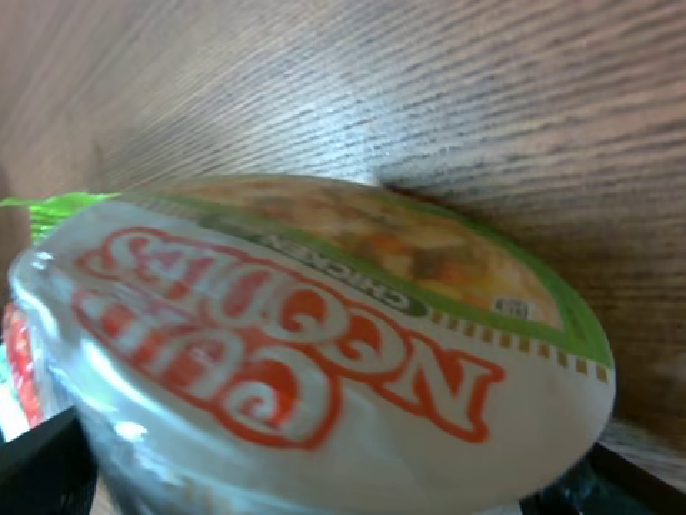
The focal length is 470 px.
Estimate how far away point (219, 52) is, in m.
0.176
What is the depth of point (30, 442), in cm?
7.3
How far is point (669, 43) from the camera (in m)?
0.084
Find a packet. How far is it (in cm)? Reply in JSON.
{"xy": [322, 356], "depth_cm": 7.0}
